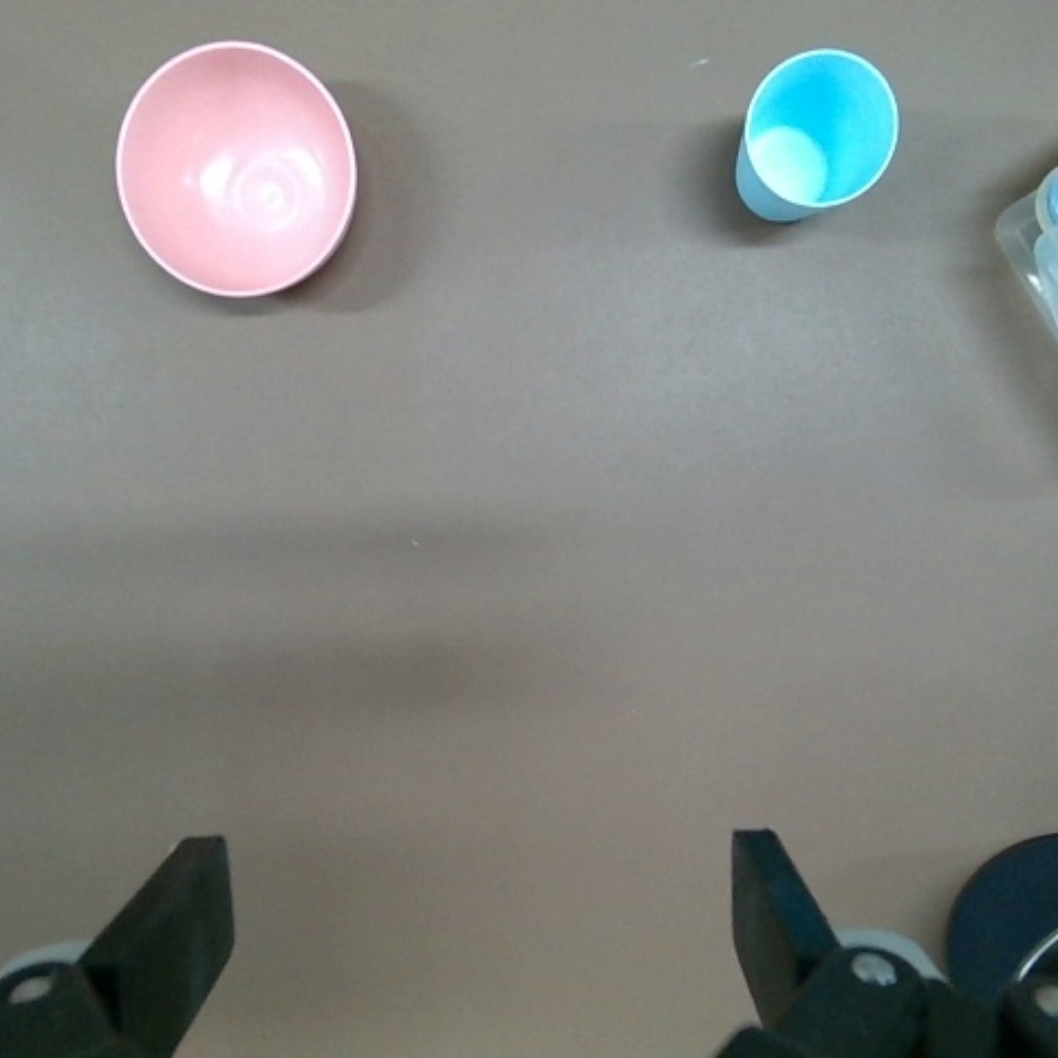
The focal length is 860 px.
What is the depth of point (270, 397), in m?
0.536
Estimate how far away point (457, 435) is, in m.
0.535
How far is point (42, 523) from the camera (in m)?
0.553
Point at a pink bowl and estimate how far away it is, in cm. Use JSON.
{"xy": [234, 164], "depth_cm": 50.1}
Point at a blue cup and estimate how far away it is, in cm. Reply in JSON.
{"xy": [823, 115], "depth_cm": 47.7}
